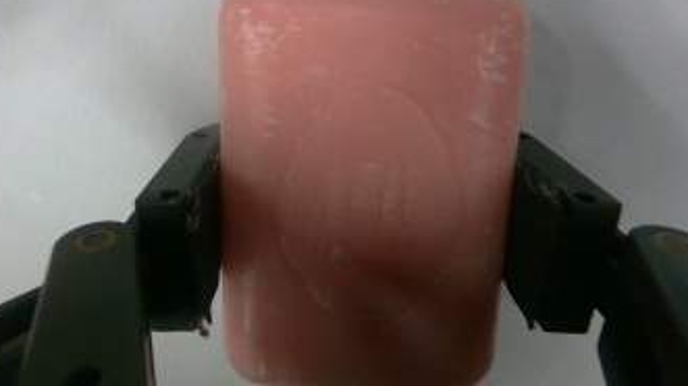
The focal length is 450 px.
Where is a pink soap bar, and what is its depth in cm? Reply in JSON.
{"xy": [373, 63], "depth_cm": 6.4}
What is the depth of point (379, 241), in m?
0.068
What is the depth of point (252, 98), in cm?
6.6
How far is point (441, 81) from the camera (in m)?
0.064
